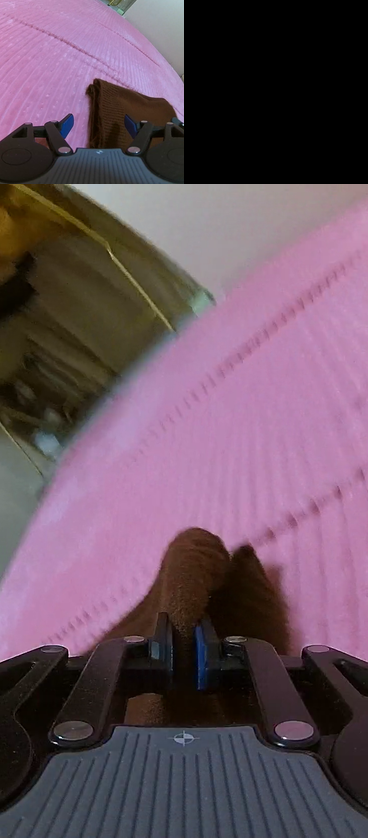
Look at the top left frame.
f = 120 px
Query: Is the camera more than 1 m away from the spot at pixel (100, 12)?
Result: no
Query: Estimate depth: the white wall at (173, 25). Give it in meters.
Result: I'd say 0.916 m.
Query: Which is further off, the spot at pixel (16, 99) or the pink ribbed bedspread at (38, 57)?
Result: My answer is the pink ribbed bedspread at (38, 57).
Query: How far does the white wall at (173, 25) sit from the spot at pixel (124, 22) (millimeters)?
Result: 625 mm
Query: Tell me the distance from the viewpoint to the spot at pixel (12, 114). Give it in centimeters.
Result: I'd say 13.7 cm.
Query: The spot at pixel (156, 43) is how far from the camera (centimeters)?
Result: 114.9 cm or so.
